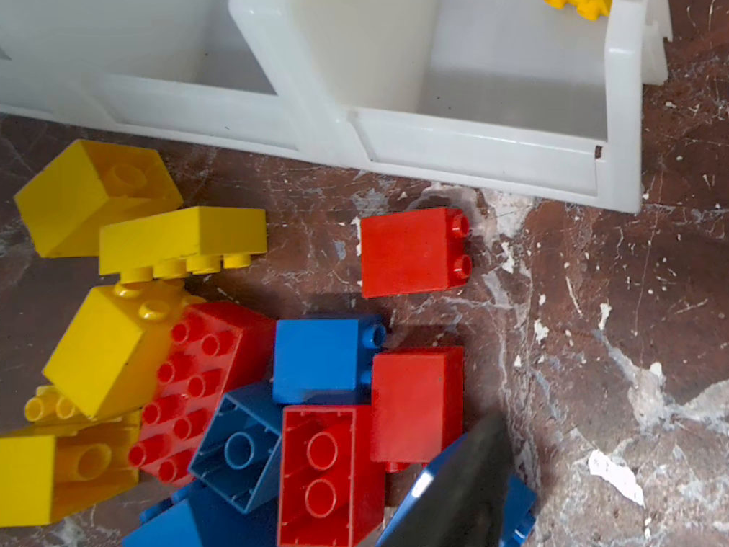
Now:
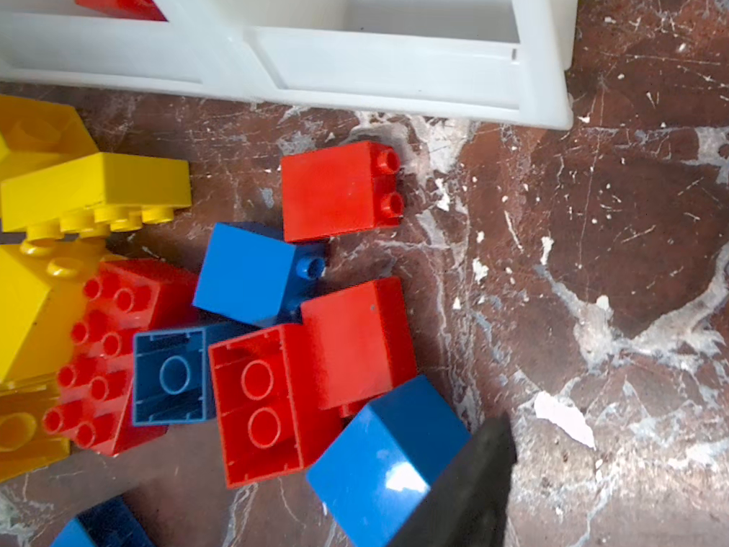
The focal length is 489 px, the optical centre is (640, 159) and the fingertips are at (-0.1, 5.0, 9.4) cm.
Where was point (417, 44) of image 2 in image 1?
[509, 135]
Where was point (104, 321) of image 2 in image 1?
[190, 363]
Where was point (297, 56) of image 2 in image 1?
[393, 135]
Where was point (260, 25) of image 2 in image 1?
[362, 106]
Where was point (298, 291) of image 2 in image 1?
[367, 363]
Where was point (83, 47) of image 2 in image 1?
[188, 110]
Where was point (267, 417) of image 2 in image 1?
[325, 489]
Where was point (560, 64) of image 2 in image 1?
[640, 162]
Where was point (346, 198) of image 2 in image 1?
[421, 260]
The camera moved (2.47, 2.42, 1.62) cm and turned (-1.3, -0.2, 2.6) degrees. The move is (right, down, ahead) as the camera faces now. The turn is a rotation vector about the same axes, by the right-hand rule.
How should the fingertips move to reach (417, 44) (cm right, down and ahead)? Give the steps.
Match in image 1: (509, 135)
Lens distortion: small
Corrected for the turn = (509, 135) rotated by (1.3, 0.2, -2.6) degrees = (509, 130)
Parallax in x = 509 - 417 = 92 px
Pixels from centre = 509 - 640 = -131 px
Depth = (focal length * move right - pixels from centre * move ahead) / parallax = (489 * 2.47 - (-131) * 1.62) / 92 = (1207.83 - (-212.22)) / 92 = 1420.05 / 92 = 15.4 cm
Right of the camera ~ -7.0 cm
Down from the camera ~ -3.4 cm
Offset = (right, down, depth) - fingertips = (-7.0, -3.4, 15.4) - (-0.1, 5.0, 9.4) = (-6.9, -8.4, 6.0) cm
If I closed now, would that point be between the fingertips? no
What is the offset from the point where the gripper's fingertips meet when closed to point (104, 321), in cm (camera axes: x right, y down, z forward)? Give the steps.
Match in image 1: (190, 363)
Lens distortion: small
Corrected for the turn = (190, 363) rotated by (1.3, 0.2, -2.6) degrees = (207, 369)
Parallax in x = 207 - 104 = 103 px
Pixels from centre = 207 - 640 = -433 px
Depth = (focal length * move right - pixels from centre * move ahead) / parallax = (489 * 2.47 - (-433) * 1.62) / 103 = (1207.83 - (-701.46)) / 103 = 1909.29 / 103 = 18.5 cm
Right of the camera ~ -20.3 cm
Down from the camera ~ 5.7 cm
Offset = (right, down, depth) - fingertips = (-20.3, 5.7, 18.5) - (-0.1, 5.0, 9.4) = (-20.2, 0.7, 9.1) cm
If I closed now, would that point be between the fingertips? no
